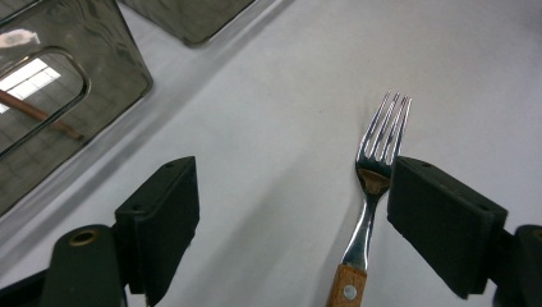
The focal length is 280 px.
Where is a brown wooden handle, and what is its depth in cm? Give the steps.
Pixel: (350, 278)
Edge pixels: (333, 285), (362, 292)
Span in pixels = √((362 − 333)² + (292 − 285)²) = 30 px
True span ≈ 1.3 cm
Distance = focal length × true span / span in pixels = 280 × 1.3 / 30 = 12.1 cm
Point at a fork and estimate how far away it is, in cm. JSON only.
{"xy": [381, 141], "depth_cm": 17.2}
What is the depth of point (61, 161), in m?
0.151
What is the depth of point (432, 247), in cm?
7.8
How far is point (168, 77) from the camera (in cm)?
18.4
